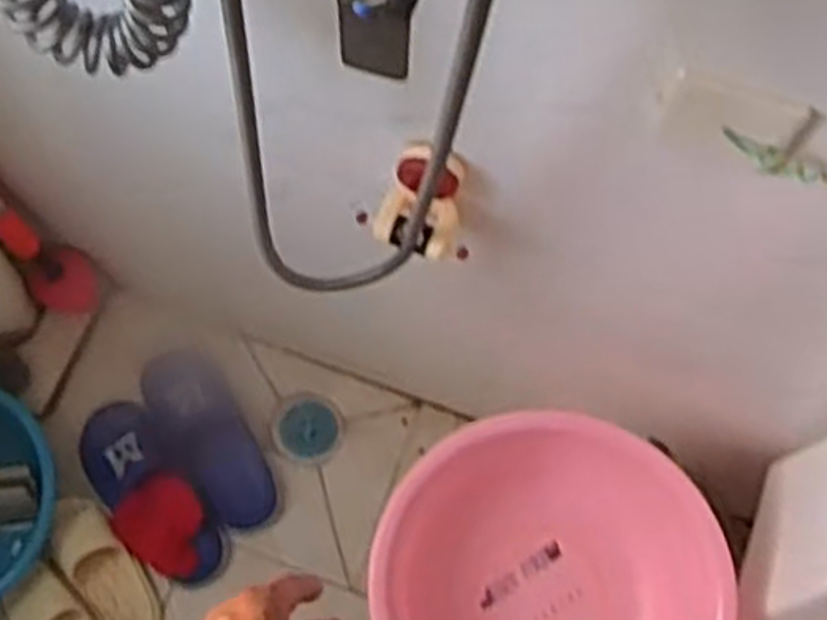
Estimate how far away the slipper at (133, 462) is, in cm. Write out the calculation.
Edge pixels: (93, 410), (205, 582)
True size across the view ≈ 29.1 cm
Apparent size = √((205 - 93)² + (582 - 410)²) = 205 px
Focal length ≈ 1060 px
Depth = focal length × true size / apparent size = 1060 × 29.1 / 205 = 150.5 cm
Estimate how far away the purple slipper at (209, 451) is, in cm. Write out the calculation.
Edge pixels: (166, 352), (255, 529)
True size across the view ≈ 28.9 cm
Apparent size = √((255 - 166)² + (529 - 352)²) = 198 px
Depth = focal length × true size / apparent size = 1060 × 28.9 / 198 = 154.7 cm
